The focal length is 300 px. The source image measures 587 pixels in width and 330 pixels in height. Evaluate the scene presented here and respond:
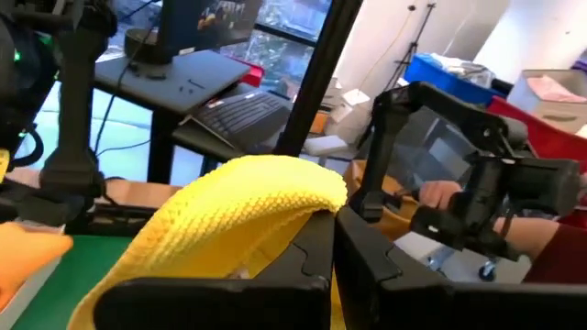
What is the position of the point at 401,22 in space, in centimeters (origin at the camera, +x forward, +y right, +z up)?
(300.8, 107.2, 148.4)

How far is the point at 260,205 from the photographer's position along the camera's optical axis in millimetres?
93

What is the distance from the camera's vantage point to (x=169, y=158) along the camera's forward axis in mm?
925

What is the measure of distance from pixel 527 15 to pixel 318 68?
124.46 inches

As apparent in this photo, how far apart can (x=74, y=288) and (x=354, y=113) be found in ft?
10.132

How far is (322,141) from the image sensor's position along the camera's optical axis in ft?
4.484

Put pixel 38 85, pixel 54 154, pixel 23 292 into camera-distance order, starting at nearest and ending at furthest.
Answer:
pixel 38 85, pixel 23 292, pixel 54 154

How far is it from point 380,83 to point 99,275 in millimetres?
3351

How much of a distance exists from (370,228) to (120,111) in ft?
7.306

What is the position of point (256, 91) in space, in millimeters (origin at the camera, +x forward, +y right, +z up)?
(1196, -160, 309)

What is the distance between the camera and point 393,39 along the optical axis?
10.199 ft

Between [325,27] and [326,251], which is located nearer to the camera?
[326,251]

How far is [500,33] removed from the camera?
9.011 ft

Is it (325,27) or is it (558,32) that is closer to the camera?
(325,27)

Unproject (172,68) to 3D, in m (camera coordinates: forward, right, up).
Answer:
(0.989, -0.413, 0.333)

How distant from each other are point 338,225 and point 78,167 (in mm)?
561

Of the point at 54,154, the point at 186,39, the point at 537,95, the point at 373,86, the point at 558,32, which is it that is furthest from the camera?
the point at 373,86

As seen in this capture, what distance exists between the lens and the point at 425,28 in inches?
119.54

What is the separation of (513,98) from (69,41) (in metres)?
2.043

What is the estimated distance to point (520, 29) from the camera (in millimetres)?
2632

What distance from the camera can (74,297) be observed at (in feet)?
1.557

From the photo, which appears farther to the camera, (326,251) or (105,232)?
(105,232)

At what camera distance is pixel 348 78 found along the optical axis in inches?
131.62
